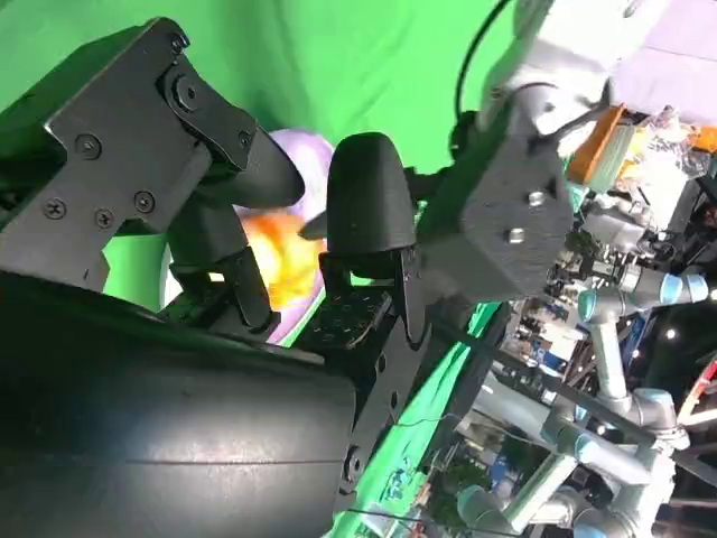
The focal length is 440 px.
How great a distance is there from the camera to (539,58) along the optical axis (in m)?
0.21

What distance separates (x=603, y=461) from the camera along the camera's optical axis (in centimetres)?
93.4

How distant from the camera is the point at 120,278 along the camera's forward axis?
246 millimetres

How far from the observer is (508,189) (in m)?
0.18

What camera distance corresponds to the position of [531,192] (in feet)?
0.61

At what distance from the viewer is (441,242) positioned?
176 mm

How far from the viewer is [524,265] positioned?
184 millimetres

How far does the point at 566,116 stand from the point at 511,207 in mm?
66

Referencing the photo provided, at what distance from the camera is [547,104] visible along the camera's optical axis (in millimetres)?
205

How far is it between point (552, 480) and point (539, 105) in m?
0.99

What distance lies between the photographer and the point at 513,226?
18.1 cm

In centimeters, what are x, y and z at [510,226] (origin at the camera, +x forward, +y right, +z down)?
(18.0, 6.2, -1.6)

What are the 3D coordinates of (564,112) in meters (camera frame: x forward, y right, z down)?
(0.208, 0.098, -0.074)

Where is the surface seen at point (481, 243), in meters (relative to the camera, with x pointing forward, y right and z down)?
(0.173, 0.048, -0.009)
